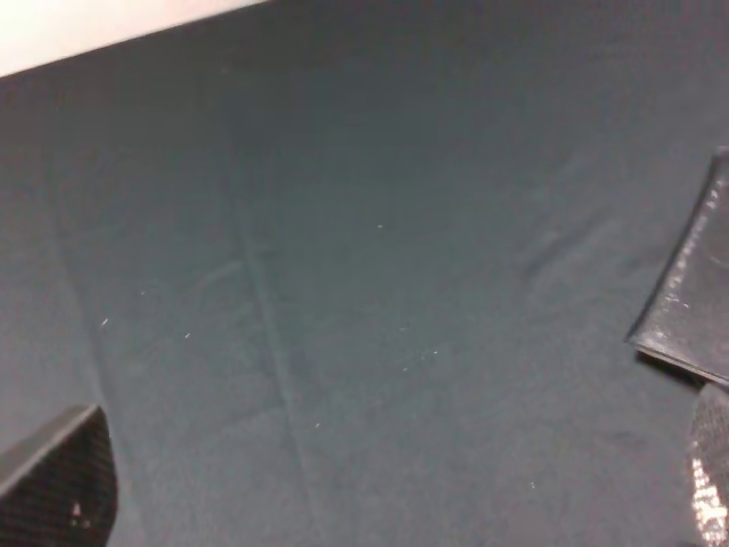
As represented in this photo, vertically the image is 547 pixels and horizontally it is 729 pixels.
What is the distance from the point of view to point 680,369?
41.1 centimetres

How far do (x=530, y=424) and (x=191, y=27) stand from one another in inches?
17.71

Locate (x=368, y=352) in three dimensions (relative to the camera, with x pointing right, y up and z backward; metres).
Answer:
(0.003, -0.053, -0.441)

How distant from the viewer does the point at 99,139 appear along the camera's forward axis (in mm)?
566

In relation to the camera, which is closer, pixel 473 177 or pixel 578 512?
pixel 578 512

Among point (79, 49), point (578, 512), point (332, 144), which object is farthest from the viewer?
point (79, 49)

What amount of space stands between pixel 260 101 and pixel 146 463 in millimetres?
295

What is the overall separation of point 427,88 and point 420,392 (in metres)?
0.253

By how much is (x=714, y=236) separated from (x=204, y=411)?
1.075 feet

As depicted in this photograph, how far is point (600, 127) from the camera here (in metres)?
0.508

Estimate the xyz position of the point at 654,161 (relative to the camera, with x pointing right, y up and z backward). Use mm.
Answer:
(203, 76, -487)

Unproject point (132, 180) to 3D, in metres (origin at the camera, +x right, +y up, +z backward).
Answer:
(-0.179, 0.069, -0.539)

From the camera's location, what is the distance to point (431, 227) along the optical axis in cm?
48.3

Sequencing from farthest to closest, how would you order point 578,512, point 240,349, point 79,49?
point 79,49 → point 240,349 → point 578,512

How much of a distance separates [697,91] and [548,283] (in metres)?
0.198

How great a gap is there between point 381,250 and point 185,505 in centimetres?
20.3

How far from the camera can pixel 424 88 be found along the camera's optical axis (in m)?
0.551

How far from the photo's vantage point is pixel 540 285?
1.475 feet

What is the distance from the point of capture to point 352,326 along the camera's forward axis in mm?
451

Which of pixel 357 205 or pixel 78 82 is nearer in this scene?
pixel 357 205

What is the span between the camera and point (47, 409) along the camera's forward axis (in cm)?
44.9

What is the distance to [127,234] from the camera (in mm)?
513
